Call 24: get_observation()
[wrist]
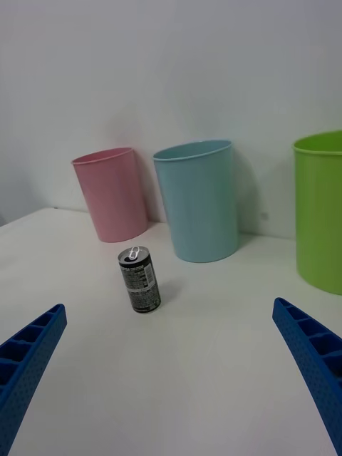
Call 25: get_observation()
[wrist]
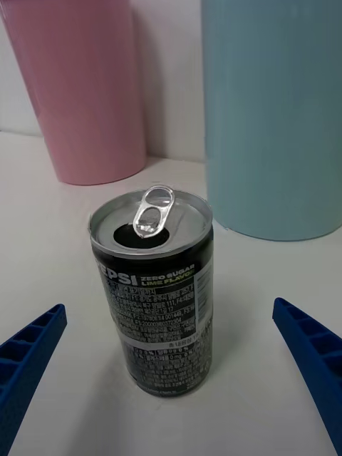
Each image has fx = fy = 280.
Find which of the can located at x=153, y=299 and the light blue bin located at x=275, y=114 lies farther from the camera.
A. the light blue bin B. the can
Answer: A
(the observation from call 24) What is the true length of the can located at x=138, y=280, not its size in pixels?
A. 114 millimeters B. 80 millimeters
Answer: A
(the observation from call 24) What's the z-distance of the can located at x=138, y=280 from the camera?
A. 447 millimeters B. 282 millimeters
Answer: A
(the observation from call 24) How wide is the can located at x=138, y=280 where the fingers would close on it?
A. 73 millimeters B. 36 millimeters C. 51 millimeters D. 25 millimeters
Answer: C
